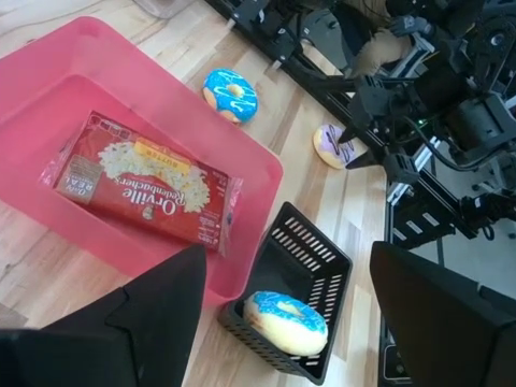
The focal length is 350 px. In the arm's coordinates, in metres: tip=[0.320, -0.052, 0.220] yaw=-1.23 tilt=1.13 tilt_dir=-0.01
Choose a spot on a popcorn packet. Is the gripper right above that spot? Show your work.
Popcorn packet: at (147, 194)
Going straight down, the gripper lands at: (96, 379)
Error right in the image ≈ -0.002 m
Error up in the image ≈ 0.159 m
Image right, in the arm's axes = (cos(yaw), sin(yaw)) = (cos(-1.23), sin(-1.23)) = (0.334, -0.942)
Image up, in the arm's axes = (-sin(yaw), cos(yaw)) = (0.942, 0.334)
Move = error right × image right + error up × image up = -0.002 × (0.334, -0.942) + 0.159 × (0.942, 0.334) = (0.149, 0.055) m
New position = tip + move = (0.320, -0.052) + (0.149, 0.055) = (0.469, 0.003) m
Length of the move = √(0.149² + 0.055²) = 0.159 m
Lined up (within 0.02 m)? 0.159 ≥ 0.02, so no
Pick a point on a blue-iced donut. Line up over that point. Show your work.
Blue-iced donut: at (285, 320)
Going straight down, the gripper lands at: (96, 379)
Error right in the image ≈ 0.131 m
Error up in the image ≈ 0.052 m
Image right, in the arm's axes = (cos(yaw), sin(yaw)) = (cos(-1.23), sin(-1.23)) = (0.334, -0.942)
Image up, in the arm's axes = (-sin(yaw), cos(yaw)) = (0.942, 0.334)
Move = error right × image right + error up × image up = 0.131 × (0.334, -0.942) + 0.052 × (0.942, 0.334) = (0.093, -0.106) m
New position = tip + move = (0.320, -0.052) + (0.093, -0.106) = (0.413, -0.158) m
Length of the move = √(0.093² + (-0.106)²) = 0.141 m
Already lined up (within 0.02 m)? 0.141 ≥ 0.02, so no
